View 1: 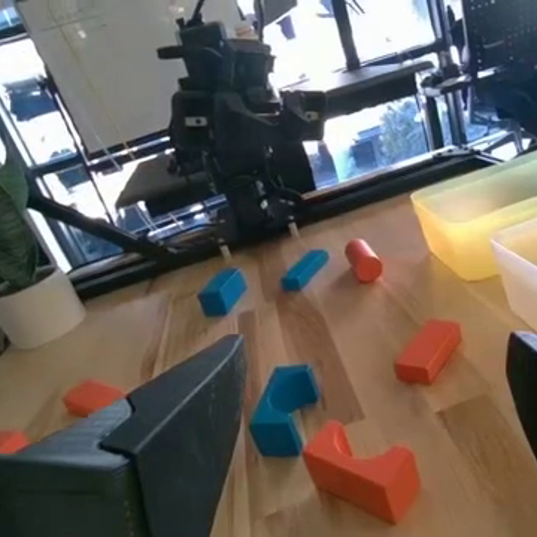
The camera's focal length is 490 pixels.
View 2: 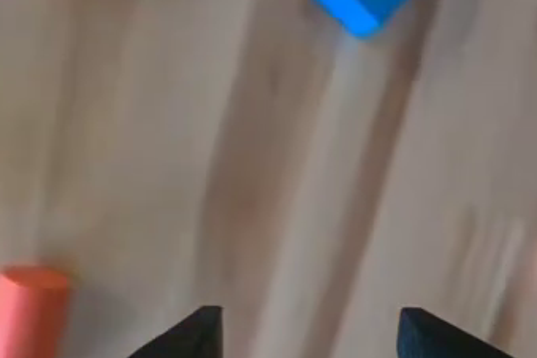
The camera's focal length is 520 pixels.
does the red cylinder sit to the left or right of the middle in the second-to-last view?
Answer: right
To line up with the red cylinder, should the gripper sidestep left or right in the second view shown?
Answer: left
